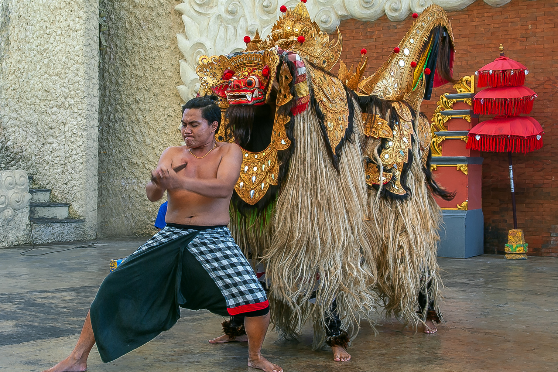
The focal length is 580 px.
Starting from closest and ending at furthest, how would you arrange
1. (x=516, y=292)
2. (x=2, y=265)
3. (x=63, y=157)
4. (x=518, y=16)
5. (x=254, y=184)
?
(x=254, y=184)
(x=516, y=292)
(x=2, y=265)
(x=518, y=16)
(x=63, y=157)

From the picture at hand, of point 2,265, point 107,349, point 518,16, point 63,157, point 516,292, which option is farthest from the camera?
point 63,157

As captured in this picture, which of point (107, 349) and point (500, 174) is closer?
point (107, 349)

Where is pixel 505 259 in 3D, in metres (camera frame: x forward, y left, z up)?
(6.83, -2.66, -0.86)

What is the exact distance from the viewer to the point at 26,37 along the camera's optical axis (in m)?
8.44

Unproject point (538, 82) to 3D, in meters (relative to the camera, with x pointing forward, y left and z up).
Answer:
(6.97, -3.11, 1.24)

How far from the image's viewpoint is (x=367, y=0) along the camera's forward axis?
7713mm

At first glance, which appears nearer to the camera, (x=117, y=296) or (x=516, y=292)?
(x=117, y=296)

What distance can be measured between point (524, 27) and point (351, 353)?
5480 mm

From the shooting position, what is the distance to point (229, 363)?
2841 mm

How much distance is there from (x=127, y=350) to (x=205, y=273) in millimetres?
478

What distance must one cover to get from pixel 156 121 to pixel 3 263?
11.9 feet

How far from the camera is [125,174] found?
913cm

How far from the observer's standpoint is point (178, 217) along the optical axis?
2759 millimetres

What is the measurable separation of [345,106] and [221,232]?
3.38 ft

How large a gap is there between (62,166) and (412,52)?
5962 millimetres

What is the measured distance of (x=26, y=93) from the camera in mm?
8452

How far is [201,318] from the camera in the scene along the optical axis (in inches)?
156

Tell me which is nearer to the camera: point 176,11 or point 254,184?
point 254,184

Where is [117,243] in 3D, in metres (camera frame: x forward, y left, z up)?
(8.14, 2.26, -0.81)

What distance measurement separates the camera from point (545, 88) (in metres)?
6.96

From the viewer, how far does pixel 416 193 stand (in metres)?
3.62

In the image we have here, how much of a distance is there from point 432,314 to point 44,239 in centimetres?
589
